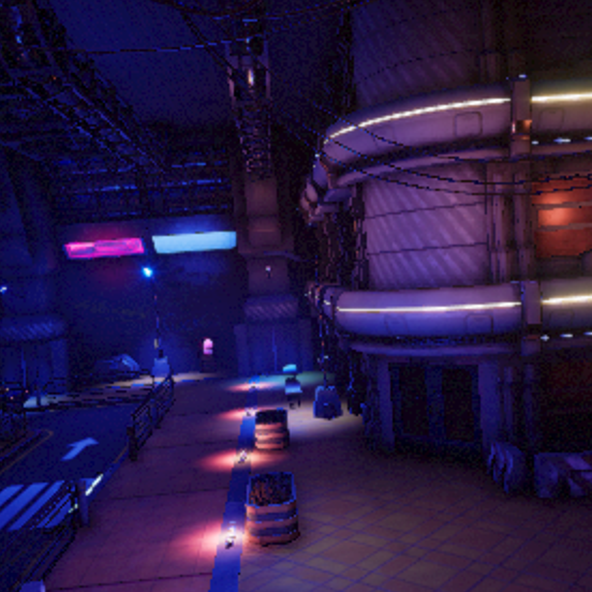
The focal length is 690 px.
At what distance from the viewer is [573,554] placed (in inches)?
468

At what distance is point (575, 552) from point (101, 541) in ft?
31.4

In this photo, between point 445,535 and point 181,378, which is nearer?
point 445,535

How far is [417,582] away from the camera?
37.4 feet

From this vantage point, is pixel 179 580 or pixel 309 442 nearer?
pixel 179 580

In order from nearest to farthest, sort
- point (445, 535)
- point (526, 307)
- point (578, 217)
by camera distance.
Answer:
point (445, 535) → point (526, 307) → point (578, 217)

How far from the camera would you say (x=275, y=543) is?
1353 centimetres

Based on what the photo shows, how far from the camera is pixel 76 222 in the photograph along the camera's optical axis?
1528 inches

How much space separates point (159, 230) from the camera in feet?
126

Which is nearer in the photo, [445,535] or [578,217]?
[445,535]

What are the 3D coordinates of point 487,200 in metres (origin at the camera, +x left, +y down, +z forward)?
(-4.74, -2.30, 16.81)

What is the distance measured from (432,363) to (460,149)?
5.66 m

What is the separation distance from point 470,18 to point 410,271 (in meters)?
6.28

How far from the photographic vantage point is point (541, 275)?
17.0m

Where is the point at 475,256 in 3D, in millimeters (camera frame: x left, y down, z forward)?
(-4500, -949, 17035)

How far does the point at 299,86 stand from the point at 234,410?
13.2 m

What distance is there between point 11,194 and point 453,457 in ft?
85.3

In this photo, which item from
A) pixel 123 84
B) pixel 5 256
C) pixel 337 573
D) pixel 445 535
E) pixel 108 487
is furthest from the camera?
pixel 5 256

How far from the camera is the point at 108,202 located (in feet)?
126

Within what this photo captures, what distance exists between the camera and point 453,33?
55.4 ft

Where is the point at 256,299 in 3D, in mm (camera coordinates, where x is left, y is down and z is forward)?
(2042, 266, 36688)

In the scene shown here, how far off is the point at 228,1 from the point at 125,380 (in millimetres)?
25239

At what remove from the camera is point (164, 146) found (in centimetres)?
3048
